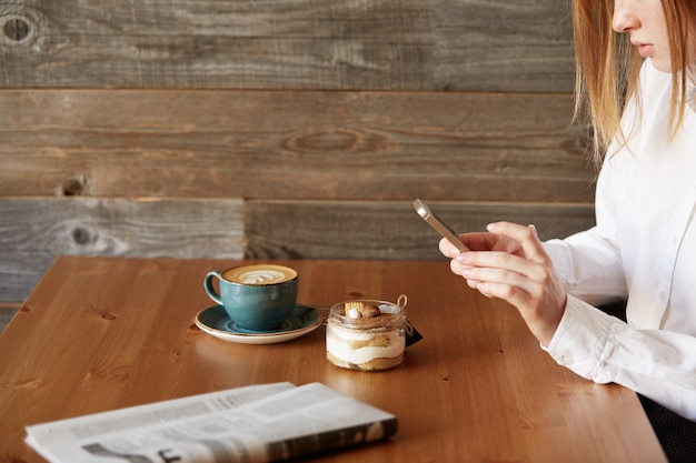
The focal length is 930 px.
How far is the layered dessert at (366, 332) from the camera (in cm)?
124.0
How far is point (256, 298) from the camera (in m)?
1.349
